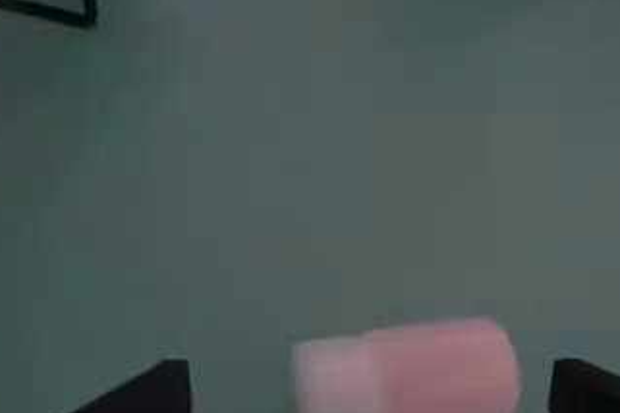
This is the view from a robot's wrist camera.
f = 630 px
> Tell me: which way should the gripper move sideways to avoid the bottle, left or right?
Left
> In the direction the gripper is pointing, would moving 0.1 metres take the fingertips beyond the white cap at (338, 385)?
Yes
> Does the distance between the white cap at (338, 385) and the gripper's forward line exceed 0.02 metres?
Yes
